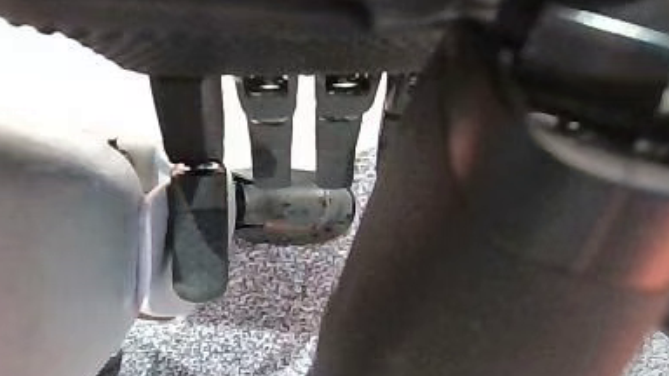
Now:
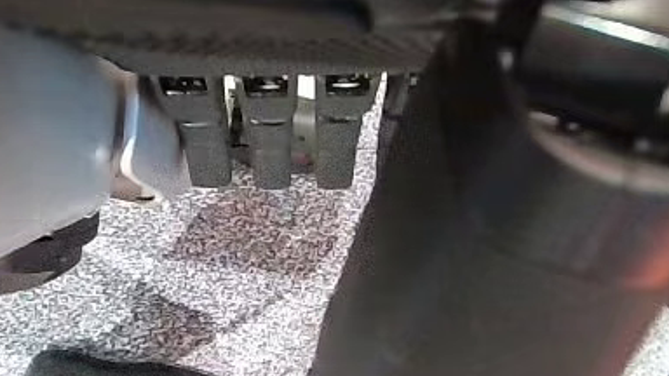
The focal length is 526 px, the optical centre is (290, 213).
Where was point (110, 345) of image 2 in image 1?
out of view
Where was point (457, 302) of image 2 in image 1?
on the gripper
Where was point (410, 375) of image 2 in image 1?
on the gripper
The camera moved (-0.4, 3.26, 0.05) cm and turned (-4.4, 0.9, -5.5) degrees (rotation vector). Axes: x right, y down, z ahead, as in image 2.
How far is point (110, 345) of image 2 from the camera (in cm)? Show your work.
Same point in image 1: out of view, so can't triangulate
Depth by eye ≈ 53.7 cm
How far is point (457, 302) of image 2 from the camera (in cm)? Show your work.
Same point in image 1: it moves with the camera, so can't triangulate
Depth by eye ≈ 6.2 cm
